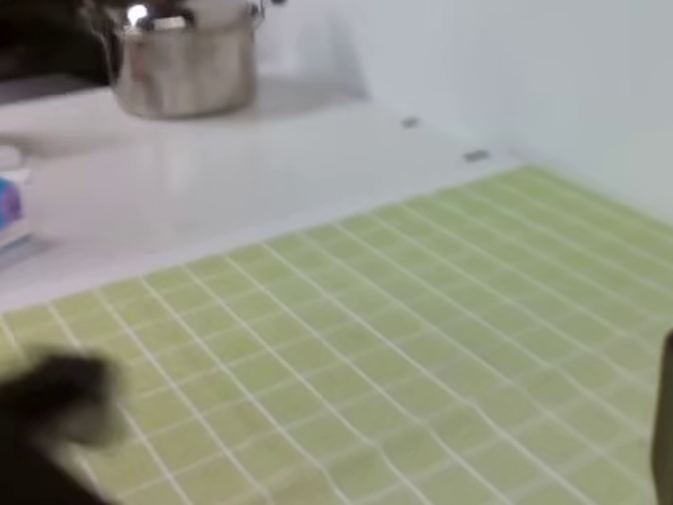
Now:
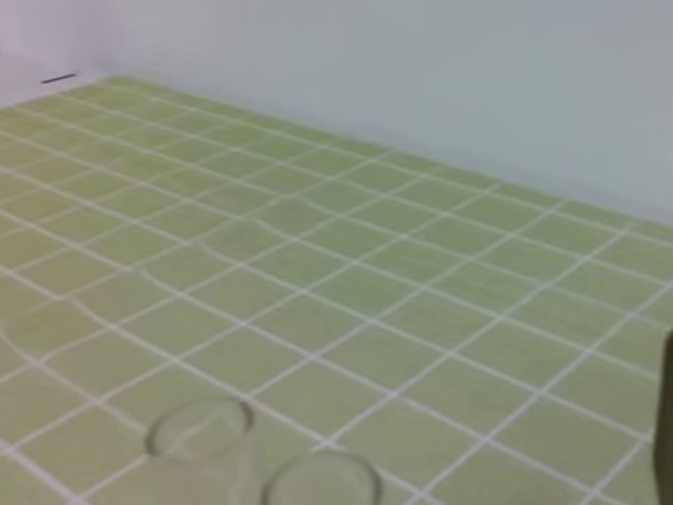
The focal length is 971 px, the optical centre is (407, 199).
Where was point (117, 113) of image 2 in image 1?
[541, 203]
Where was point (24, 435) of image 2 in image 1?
[564, 468]
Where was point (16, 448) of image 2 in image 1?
[562, 476]
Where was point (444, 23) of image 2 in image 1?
out of view
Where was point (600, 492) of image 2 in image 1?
out of view
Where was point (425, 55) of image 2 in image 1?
out of view
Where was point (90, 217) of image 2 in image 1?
[551, 301]
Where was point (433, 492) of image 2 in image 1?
out of view
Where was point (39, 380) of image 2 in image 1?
[560, 430]
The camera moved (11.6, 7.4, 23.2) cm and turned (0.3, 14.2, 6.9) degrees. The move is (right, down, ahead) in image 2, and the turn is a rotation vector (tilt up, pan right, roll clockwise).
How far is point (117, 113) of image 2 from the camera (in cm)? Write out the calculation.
Match in image 1: (541, 203)
Lens distortion: small
Corrected for the turn = (541, 203) rotated by (-0.3, -14.2, -6.9) degrees = (299, 207)
Shift in x = 299 - 117 = 182 px
Pixels from centre = 299 - 407 = -108 px
Depth = (focal length * move right - pixels from centre * move ahead) / shift = (971 * 11.6 - (-108) * 23.2) / 182 = (11263.6 - (-2505.6)) / 182 = 13769.2 / 182 = 75.7 cm
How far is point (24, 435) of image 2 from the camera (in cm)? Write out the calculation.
Match in image 1: (564, 468)
Lens distortion: small
Corrected for the turn = (564, 468) rotated by (-0.3, -14.2, -6.9) degrees = (354, 464)
Shift in x = 354 - 24 = 330 px
Pixels from centre = 354 - 407 = -53 px
Depth = (focal length * move right - pixels from centre * move ahead) / shift = (971 * 11.6 - (-53) * 23.2) / 330 = (11263.6 - (-1229.6)) / 330 = 12493.2 / 330 = 37.9 cm
